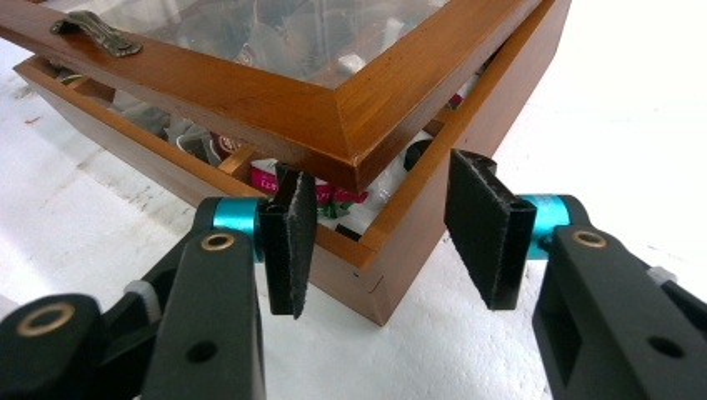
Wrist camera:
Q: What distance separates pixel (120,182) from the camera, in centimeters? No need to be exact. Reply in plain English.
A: Depth: 21 cm.
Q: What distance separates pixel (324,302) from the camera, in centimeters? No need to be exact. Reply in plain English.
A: Depth: 14 cm.
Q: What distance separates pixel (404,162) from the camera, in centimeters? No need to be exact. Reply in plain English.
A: Depth: 12 cm.
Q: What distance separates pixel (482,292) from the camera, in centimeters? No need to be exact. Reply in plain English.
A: Depth: 9 cm.
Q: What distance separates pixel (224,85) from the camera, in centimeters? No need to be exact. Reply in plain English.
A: Depth: 11 cm.
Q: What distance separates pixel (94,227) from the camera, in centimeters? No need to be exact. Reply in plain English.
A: Depth: 19 cm.
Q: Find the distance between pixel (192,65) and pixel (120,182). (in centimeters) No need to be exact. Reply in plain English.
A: It's about 13 cm.
